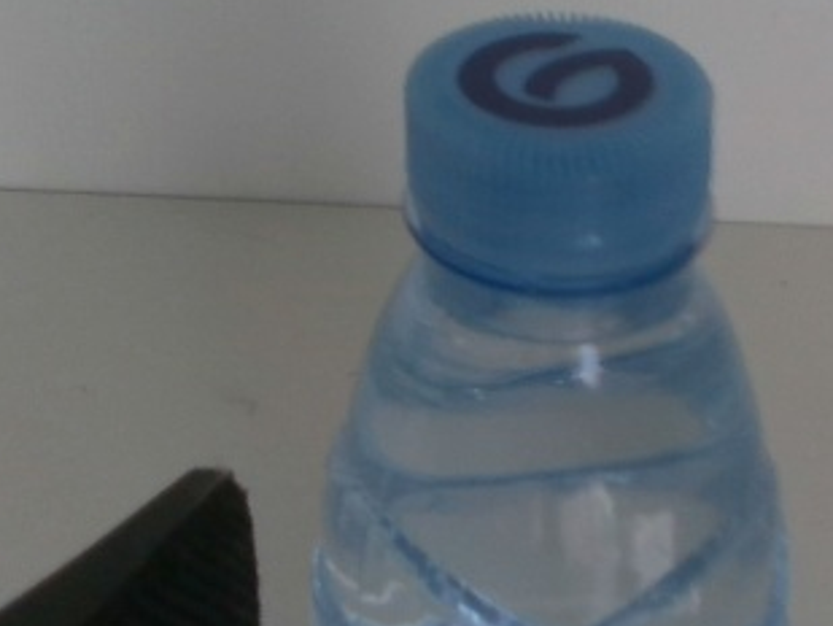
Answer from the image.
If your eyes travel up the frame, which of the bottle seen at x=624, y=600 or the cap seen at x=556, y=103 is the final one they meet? the cap
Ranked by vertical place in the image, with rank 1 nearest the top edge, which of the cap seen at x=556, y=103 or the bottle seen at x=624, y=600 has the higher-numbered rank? the bottle
